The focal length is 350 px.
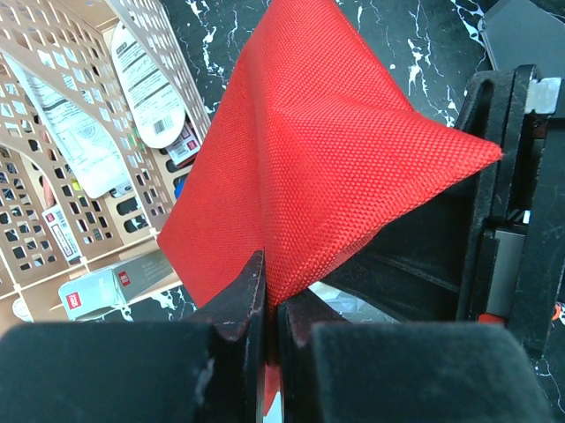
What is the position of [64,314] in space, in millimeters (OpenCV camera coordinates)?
(-248, 118, 401)

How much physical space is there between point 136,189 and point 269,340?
0.918ft

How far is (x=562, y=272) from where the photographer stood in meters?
0.097

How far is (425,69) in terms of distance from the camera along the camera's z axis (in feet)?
1.314

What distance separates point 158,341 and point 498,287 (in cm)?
11.5

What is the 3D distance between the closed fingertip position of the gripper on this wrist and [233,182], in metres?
0.044

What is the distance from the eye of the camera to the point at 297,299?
0.091 meters

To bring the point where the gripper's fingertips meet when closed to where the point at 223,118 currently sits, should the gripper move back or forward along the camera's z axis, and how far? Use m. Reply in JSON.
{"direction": "forward", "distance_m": 0.024}

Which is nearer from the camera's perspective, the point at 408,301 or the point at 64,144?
the point at 408,301

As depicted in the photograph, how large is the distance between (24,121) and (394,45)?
1.342 feet

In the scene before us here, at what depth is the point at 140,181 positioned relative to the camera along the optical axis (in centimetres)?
37.6

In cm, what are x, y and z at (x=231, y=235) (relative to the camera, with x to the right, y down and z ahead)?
(-2.2, 1.1, 17.0)

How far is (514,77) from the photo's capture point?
10.3 cm

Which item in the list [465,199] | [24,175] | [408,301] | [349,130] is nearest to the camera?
[349,130]

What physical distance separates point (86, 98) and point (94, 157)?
0.097 m

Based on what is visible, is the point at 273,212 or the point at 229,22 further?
the point at 229,22

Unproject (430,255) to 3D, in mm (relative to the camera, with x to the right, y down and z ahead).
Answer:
(63, 17, 141)

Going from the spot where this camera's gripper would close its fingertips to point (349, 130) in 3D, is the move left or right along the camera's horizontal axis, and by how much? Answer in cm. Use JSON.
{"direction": "right", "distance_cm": 2.3}

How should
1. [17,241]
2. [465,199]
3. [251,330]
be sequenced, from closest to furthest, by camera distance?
1. [251,330]
2. [465,199]
3. [17,241]

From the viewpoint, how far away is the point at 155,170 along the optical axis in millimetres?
412

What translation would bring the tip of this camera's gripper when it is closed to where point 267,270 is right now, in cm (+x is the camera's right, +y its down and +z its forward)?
(-0.1, -0.1, -4.2)

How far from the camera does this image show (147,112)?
0.389 meters

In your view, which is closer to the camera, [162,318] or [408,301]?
[408,301]

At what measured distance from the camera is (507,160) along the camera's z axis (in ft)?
0.340

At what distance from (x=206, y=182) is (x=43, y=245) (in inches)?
13.84

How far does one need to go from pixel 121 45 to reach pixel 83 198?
18.6 cm

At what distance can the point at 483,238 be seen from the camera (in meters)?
0.113
